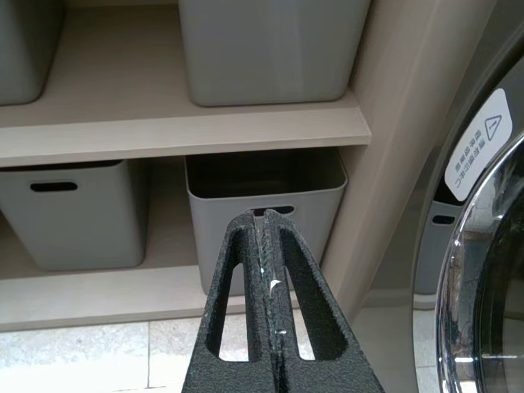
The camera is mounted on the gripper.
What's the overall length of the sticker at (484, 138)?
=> 81 mm
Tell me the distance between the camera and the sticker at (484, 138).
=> 343 mm
